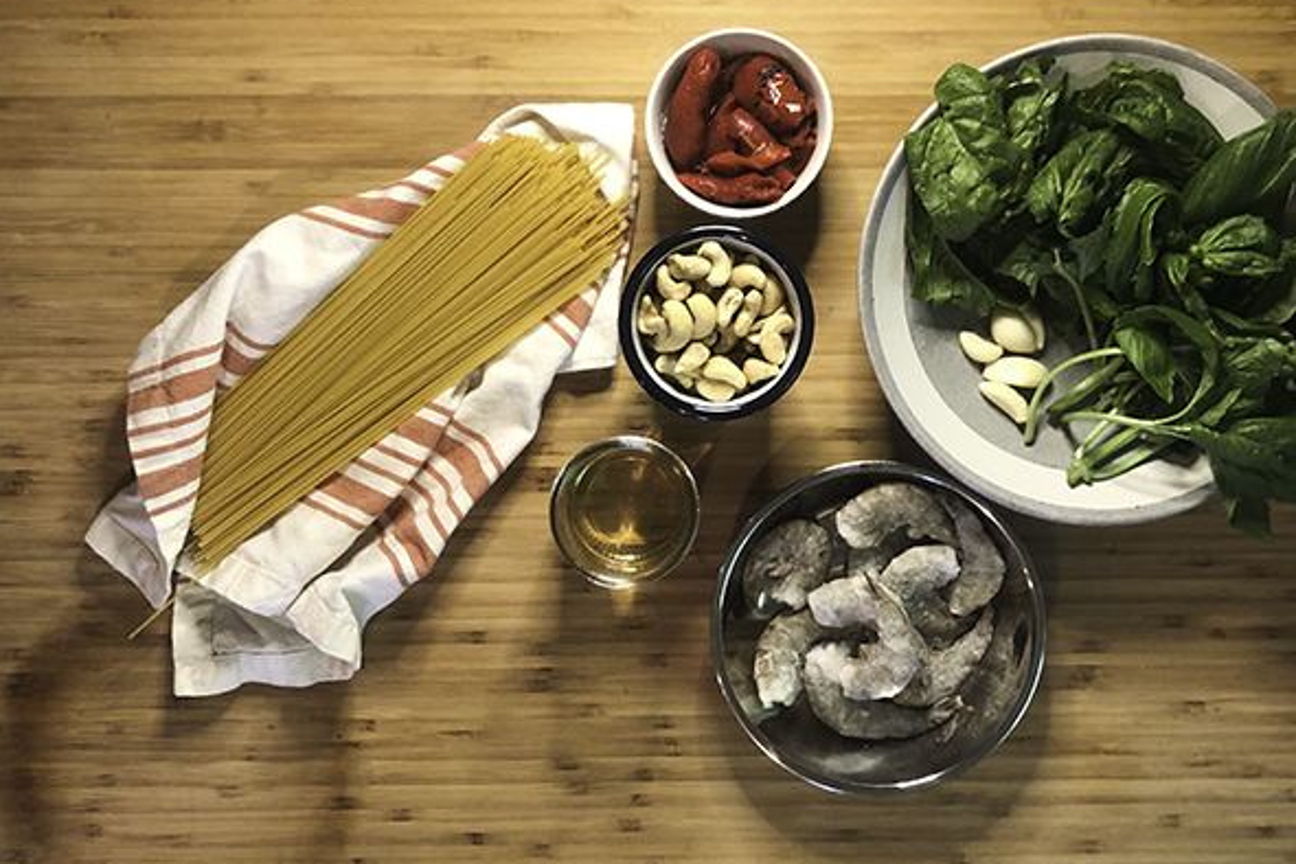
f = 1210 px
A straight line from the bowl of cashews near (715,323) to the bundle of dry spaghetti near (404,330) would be 14 centimetres long.
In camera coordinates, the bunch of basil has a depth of 49 centimetres.
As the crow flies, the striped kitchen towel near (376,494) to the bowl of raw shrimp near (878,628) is 24 centimetres.
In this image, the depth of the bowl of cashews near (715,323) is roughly 53 centimetres.
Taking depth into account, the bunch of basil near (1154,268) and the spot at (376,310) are 34 centimetres apart.
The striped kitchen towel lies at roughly 56 centimetres from the camera.
